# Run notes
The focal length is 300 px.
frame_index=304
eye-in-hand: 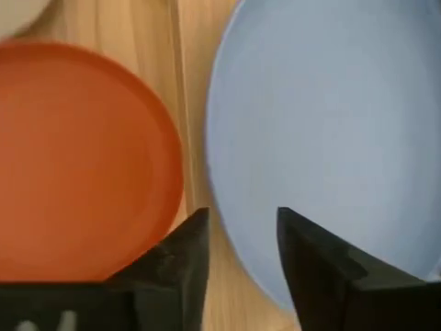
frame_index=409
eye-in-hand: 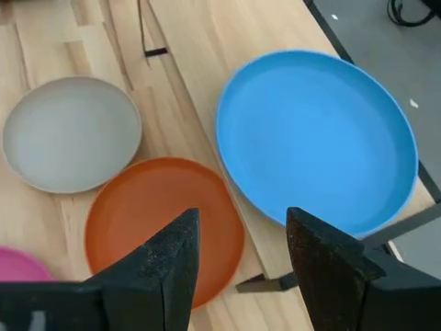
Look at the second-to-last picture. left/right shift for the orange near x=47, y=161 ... left 0.150 metres
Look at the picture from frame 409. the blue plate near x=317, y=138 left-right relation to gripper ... right
